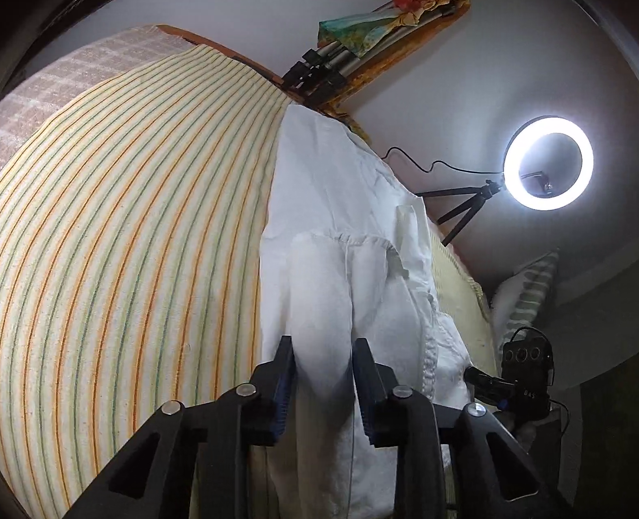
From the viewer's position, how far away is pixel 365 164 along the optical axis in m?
0.328

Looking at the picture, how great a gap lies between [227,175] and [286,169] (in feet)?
0.170

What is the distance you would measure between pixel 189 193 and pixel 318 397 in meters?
0.130

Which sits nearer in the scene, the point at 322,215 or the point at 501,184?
the point at 322,215

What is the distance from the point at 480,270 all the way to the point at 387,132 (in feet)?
2.191

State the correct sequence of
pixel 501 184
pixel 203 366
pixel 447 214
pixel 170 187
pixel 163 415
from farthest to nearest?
pixel 447 214, pixel 501 184, pixel 170 187, pixel 203 366, pixel 163 415

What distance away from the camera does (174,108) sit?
14.6cm

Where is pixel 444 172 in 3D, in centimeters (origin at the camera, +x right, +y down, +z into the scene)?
(27.9, -19.9, 49.2)

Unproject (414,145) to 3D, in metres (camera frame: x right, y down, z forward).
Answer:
(0.193, -0.236, 0.451)

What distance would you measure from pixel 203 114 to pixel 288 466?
0.247 m

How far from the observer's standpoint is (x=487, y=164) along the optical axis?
1.450ft

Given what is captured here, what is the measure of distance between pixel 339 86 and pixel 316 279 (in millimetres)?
334

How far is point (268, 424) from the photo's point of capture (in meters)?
0.064

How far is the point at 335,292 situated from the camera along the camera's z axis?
0.119m

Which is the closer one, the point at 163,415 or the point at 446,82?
the point at 163,415

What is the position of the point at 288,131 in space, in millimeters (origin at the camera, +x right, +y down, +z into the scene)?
(-30, -127, 224)

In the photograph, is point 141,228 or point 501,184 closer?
point 141,228

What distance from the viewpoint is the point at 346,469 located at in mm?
90

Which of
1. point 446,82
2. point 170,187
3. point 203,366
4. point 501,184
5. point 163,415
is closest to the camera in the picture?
point 163,415

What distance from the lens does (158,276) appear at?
9.9 cm

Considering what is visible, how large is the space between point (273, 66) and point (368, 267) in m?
0.395

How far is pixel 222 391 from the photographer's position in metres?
0.096

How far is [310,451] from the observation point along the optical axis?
0.091 meters
